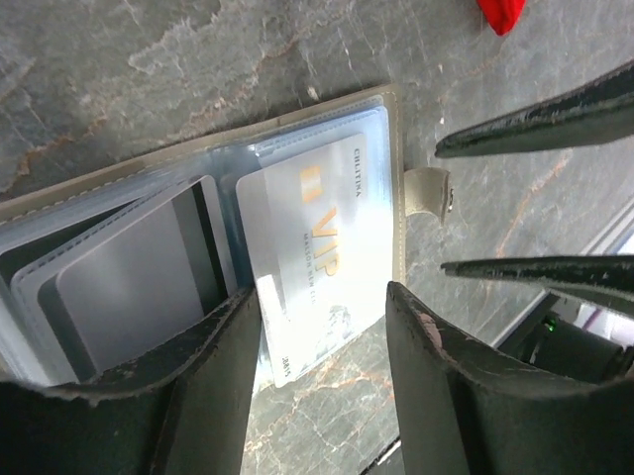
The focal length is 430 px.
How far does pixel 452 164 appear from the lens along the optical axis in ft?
0.712

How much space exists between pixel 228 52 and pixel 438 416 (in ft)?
0.356

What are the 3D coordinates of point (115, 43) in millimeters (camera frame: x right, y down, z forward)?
(-49, -47, 105)

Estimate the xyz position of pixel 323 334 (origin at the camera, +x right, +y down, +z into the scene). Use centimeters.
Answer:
(0.3, 4.0, 17.5)

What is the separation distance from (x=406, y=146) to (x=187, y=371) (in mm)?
144

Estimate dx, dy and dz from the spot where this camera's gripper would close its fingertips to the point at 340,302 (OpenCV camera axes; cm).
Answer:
(0.8, 0.7, 2.6)

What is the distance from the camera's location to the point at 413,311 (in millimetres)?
111

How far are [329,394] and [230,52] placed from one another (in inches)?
6.27

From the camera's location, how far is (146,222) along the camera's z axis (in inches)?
4.85

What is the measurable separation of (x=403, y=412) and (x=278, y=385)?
2.67 inches

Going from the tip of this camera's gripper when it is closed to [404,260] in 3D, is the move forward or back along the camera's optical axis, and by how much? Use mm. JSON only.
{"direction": "forward", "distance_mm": 61}

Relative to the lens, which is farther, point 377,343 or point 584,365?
point 584,365

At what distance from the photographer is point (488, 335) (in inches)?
12.71

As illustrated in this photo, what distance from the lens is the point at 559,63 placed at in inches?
10.19

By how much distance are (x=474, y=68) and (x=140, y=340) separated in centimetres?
18.6

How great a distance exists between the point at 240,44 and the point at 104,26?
1.45 inches

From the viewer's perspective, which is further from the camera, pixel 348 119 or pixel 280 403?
pixel 280 403

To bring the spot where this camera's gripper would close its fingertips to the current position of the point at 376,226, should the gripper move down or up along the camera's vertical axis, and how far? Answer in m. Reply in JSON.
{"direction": "up", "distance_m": 0.024}

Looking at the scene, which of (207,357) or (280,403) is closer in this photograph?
(207,357)

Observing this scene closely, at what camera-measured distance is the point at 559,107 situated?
11.7 centimetres

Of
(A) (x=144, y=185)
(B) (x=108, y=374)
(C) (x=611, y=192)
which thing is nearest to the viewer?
(B) (x=108, y=374)

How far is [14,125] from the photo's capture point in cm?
9.7

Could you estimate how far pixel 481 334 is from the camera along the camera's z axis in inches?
12.35

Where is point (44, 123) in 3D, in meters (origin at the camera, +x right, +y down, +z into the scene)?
(-0.064, -0.027, 0.101)

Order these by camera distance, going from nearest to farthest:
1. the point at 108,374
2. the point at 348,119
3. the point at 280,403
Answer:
the point at 108,374
the point at 348,119
the point at 280,403

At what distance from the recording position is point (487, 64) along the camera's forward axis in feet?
0.687

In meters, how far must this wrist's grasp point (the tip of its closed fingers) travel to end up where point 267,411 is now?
0.069
